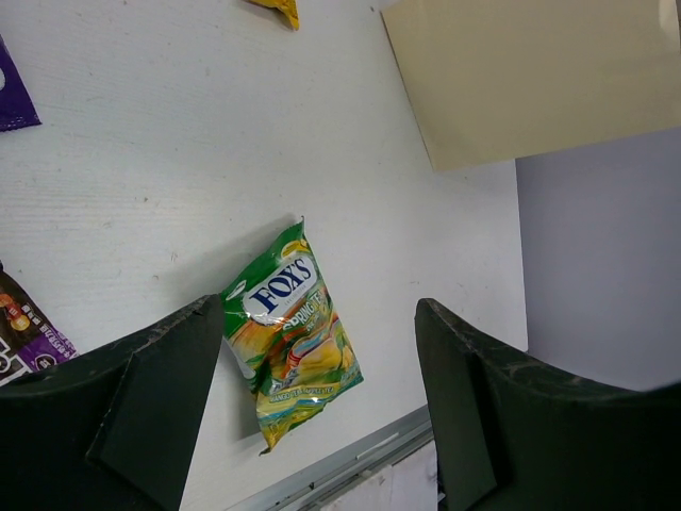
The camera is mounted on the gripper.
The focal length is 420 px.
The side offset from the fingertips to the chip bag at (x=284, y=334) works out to 3 cm to the left.
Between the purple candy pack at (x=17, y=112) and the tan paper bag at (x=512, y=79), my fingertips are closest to the purple candy pack.
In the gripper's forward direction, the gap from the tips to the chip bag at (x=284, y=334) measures 7 cm.
